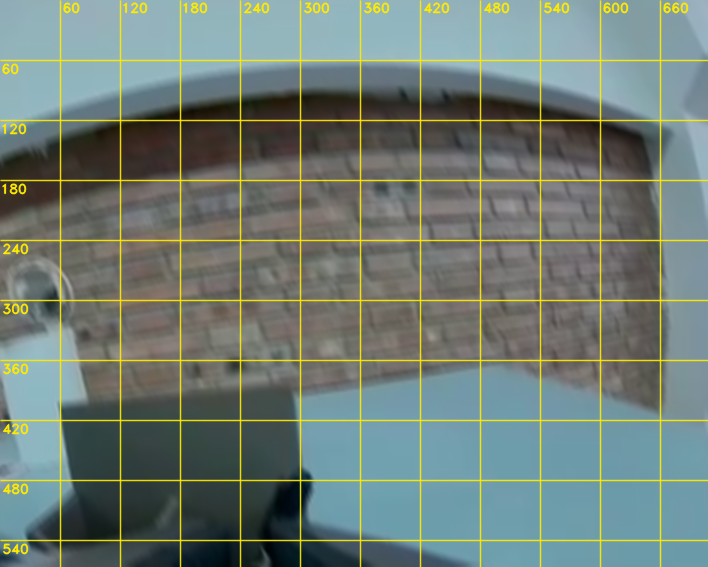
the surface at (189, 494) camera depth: 0.150 m
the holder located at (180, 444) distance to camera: 0.155 m
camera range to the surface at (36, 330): 0.534 m
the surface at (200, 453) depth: 0.156 m
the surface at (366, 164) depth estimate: 0.787 m
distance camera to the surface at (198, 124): 0.684 m
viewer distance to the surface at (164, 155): 0.657 m
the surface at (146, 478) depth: 0.147 m
